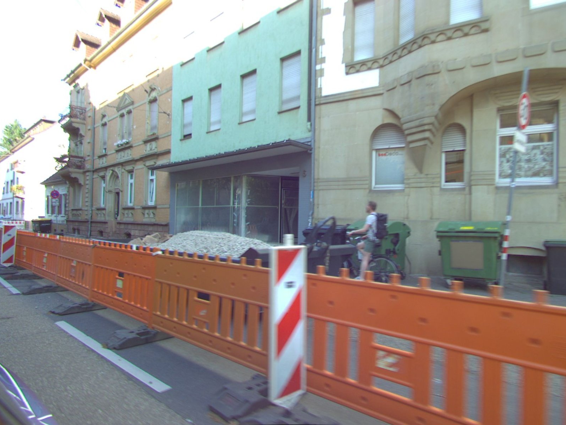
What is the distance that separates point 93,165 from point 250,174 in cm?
1778

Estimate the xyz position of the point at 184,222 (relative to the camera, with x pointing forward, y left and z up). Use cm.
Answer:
(1713, 469, -49)

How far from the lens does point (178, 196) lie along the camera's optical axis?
56.1ft

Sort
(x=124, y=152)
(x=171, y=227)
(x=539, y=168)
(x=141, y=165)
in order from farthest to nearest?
(x=124, y=152) → (x=141, y=165) → (x=171, y=227) → (x=539, y=168)

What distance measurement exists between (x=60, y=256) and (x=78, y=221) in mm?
22439

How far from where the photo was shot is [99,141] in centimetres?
2494

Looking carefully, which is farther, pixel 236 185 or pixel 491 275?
pixel 236 185

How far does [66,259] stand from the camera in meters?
7.09

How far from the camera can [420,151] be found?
8772 mm

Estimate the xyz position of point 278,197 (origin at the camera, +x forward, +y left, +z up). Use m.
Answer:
(13.75, 0.17, 0.56)

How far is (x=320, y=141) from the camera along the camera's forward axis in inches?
424

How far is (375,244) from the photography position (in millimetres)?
7654

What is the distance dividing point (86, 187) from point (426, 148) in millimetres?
24549

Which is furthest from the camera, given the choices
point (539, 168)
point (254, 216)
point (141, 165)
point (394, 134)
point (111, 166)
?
point (111, 166)

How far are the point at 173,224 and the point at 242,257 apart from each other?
11894 millimetres

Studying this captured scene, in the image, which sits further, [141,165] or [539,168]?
[141,165]

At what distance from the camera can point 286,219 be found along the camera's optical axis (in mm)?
13868

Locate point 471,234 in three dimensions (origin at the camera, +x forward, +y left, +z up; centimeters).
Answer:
(714, -389, -44)

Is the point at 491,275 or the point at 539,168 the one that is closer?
the point at 491,275

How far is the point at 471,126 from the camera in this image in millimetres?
8558

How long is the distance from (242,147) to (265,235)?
3.35 meters

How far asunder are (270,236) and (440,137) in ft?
23.4

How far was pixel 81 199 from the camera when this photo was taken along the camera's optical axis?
2745cm
